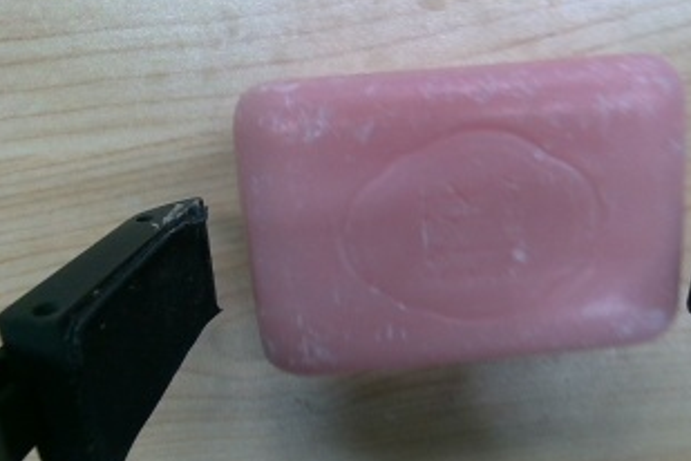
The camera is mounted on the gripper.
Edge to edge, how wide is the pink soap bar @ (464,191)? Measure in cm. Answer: Around 4.9 cm.
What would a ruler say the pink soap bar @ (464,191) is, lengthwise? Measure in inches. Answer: Around 2.8 in.
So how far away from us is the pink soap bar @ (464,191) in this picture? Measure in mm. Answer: Around 78 mm.
